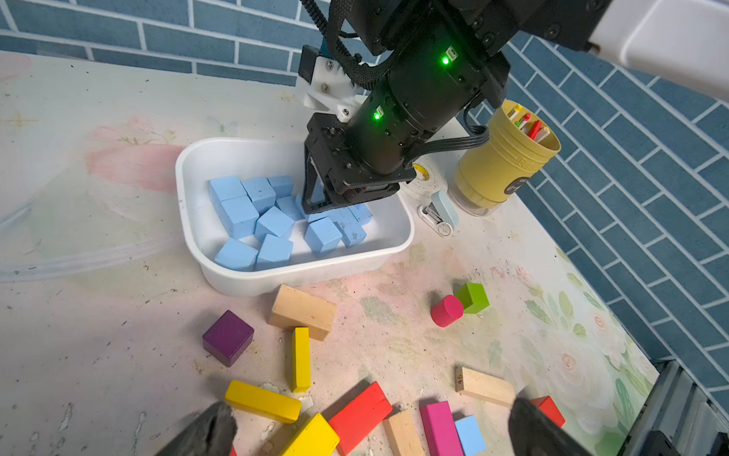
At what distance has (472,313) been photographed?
1.284 ft

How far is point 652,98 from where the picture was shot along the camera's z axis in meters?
0.507

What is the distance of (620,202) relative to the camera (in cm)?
56.4

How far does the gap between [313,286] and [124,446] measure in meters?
0.187

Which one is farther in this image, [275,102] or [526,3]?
[275,102]

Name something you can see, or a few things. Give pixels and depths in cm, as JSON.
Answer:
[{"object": "white tray", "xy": [289, 278], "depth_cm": 26.8}, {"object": "blue blocks", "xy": [238, 217], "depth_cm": 30.1}]

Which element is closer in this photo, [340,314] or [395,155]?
[395,155]

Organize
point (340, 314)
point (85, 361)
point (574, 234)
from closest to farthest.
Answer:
point (85, 361)
point (340, 314)
point (574, 234)

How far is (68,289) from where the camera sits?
23.8cm

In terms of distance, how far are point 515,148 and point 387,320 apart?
0.308m

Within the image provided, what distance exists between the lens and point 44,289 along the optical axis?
0.761 feet

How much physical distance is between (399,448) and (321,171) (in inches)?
9.35

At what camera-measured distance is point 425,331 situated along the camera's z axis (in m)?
0.345

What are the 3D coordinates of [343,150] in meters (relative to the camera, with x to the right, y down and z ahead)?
(-0.016, -0.054, 0.218)

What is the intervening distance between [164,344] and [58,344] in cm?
6.9

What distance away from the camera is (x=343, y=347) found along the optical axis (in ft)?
0.966

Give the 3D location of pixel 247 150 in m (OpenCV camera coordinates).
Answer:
(-0.130, -0.080, 0.323)

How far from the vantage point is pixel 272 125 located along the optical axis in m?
0.453
